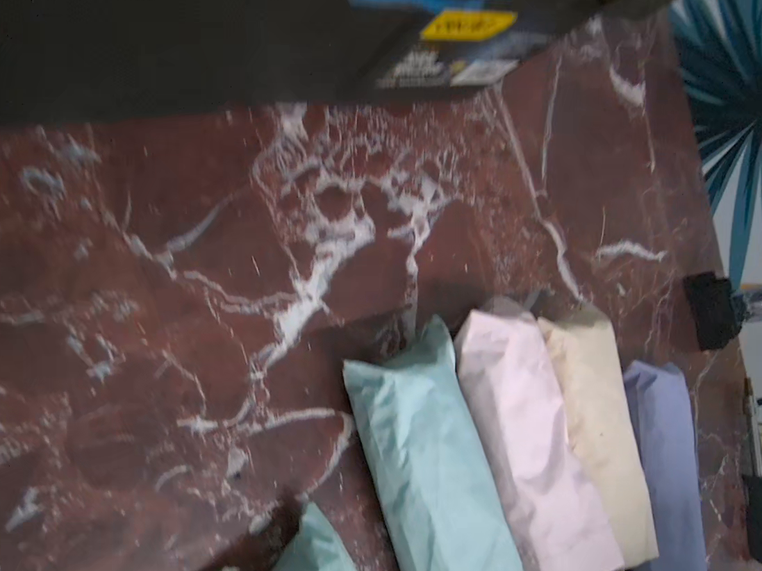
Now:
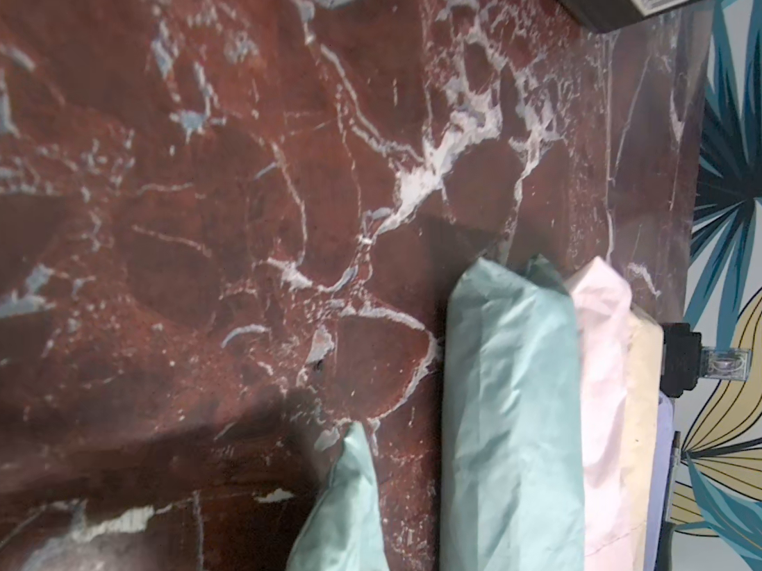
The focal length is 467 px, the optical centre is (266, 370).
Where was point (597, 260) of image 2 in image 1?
[475, 314]
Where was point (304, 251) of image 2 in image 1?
[205, 405]
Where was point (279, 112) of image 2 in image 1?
[162, 330]
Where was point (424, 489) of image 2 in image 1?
[373, 532]
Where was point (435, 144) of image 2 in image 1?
[305, 278]
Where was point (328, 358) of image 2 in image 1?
[245, 466]
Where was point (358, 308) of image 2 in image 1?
[263, 423]
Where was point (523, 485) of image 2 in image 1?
[434, 519]
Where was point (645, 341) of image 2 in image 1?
[578, 346]
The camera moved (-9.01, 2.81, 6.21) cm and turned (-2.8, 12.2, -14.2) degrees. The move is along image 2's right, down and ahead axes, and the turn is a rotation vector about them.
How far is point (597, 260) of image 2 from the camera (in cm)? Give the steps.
Match in image 1: (475, 314)
Lens distortion: small
With the camera's turn undone = (475, 314) rotated by (2.8, -12.2, 14.2) degrees = (375, 333)
Shift in x = 375 − 597 = -222 px
Pixels from centre = 375 − 266 = 109 px
Depth = (focal length × move right − pixels from centre × move ahead) ÷ shift = (467 × (-9.01) − 109 × 6.21) ÷ (-222) = (-4207.67 − 676.89) ÷ (-222) = -4884.56 ÷ (-222) = 22.0 cm
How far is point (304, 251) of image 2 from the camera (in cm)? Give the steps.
Match in image 1: (205, 405)
Lens distortion: small
With the camera's turn undone = (205, 405) rotated by (2.8, -12.2, 14.2) degrees = (96, 354)
Shift in x = 96 − 304 = -208 px
Pixels from centre = 96 − 266 = -170 px
Depth = (focal length × move right − pixels from centre × move ahead) ÷ shift = (467 × (-9.01) − (-170) × 6.21) ÷ (-208) = (-4207.67 − (-1055.7)) ÷ (-208) = -3151.97 ÷ (-208) = 15.2 cm
